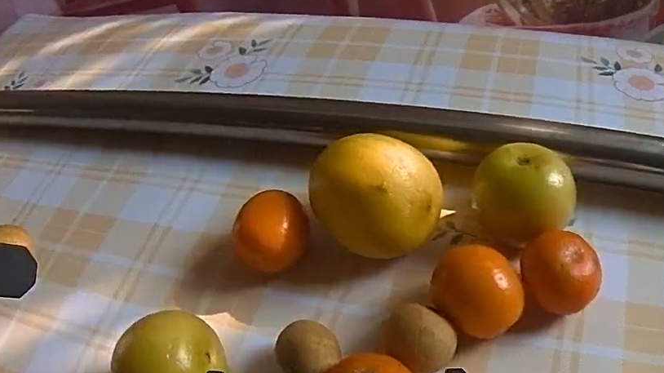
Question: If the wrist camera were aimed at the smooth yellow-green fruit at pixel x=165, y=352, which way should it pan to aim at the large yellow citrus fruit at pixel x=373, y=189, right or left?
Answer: Right.

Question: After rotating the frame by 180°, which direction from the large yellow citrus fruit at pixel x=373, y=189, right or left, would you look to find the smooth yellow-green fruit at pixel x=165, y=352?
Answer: Right.

